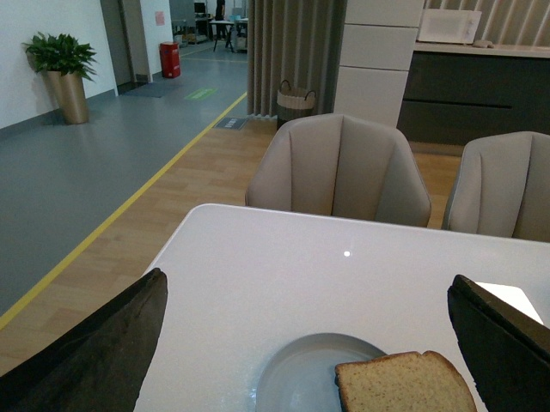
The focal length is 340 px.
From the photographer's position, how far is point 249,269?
2.143 feet

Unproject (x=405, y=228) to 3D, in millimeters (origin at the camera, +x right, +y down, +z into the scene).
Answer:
(297, 41, 777)

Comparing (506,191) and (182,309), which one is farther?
(506,191)

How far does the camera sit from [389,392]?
1.285 ft

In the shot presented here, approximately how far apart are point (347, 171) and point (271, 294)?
0.469m

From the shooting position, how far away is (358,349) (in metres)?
0.464

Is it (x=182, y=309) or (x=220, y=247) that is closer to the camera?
(x=182, y=309)

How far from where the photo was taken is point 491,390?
8.2 centimetres

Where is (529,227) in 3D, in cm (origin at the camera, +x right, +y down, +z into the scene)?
(66.5, 4.5, 88.3)

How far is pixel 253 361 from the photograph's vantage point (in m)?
0.472

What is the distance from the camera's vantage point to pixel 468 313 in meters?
0.090

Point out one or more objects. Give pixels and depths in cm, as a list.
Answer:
- bread (404, 387): 39.2 cm

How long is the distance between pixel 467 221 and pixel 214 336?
0.649m

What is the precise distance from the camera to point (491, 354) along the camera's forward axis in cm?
8.2

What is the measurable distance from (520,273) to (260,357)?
0.528 metres

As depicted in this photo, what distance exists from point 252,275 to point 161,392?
0.253 m

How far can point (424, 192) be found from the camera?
33.01 inches

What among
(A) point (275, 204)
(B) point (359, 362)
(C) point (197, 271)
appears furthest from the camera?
(A) point (275, 204)
